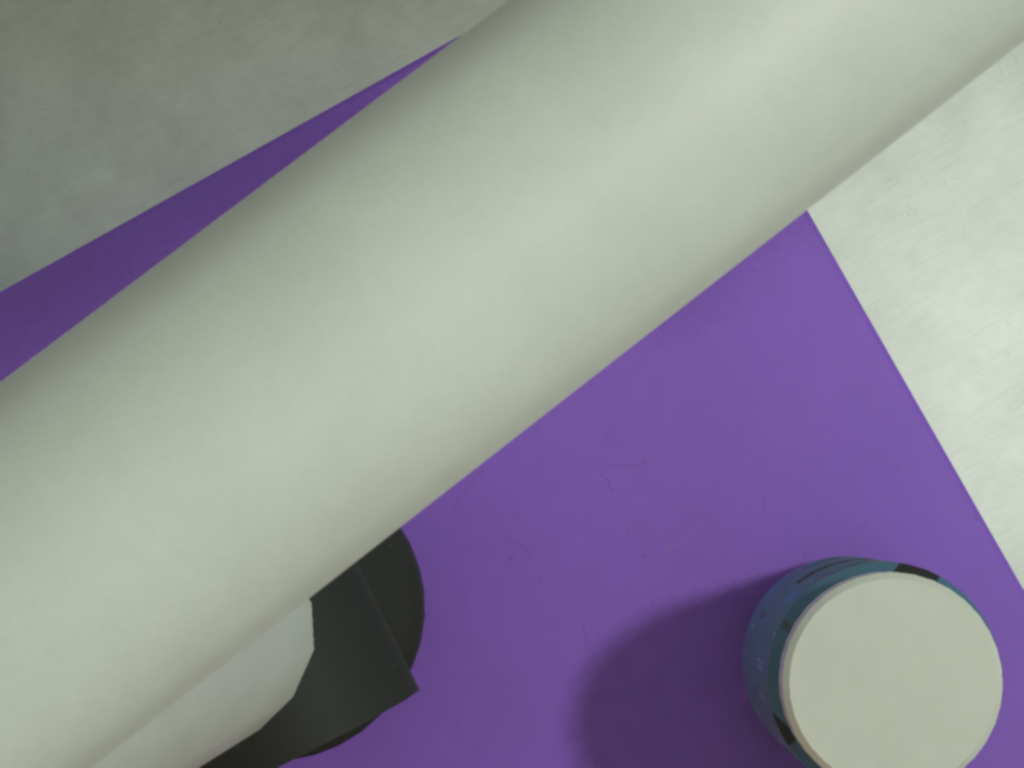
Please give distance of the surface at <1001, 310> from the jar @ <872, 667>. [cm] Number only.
105.7
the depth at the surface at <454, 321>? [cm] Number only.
42.1
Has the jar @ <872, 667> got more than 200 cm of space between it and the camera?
no
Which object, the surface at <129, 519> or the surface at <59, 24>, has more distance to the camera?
surface at <59, 24>
